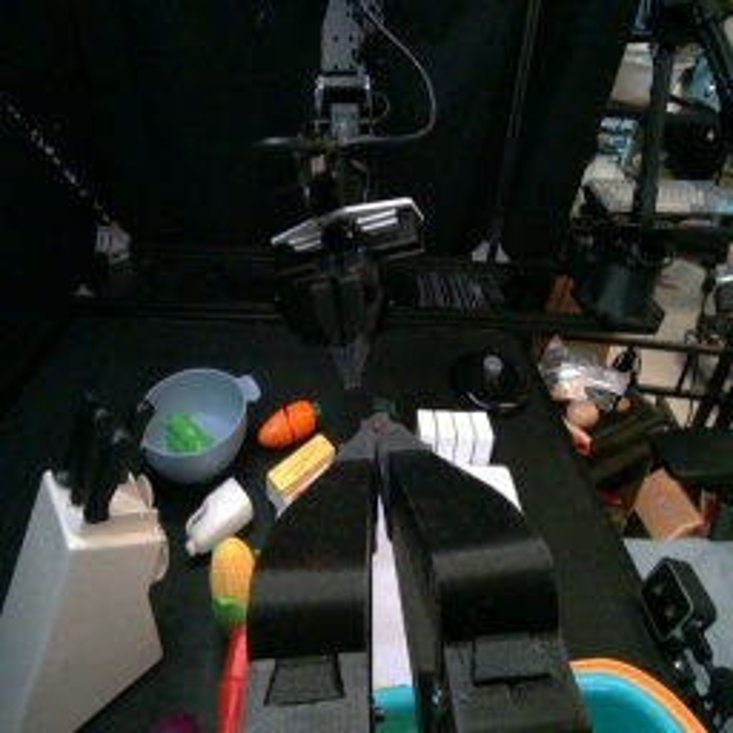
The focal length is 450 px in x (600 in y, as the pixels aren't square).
Q1. How far away from the viewer does the surface at (576,416) sit? Use cm.
A1. 86.5

Q2. how far apart the orange toy at (293,428) and the surface at (665,657)
Use cm. If something is missing from the image, reply "can't see it".
A2. 40.6

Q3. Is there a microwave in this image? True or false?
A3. false

Q4. Where in the image can you see the corn cob? If something is missing from the image, reply "can't see it".
A4. (236,585)

Q5. What distance separates the surface at (75,95) from the camera? Use cm.
A5. 70.8

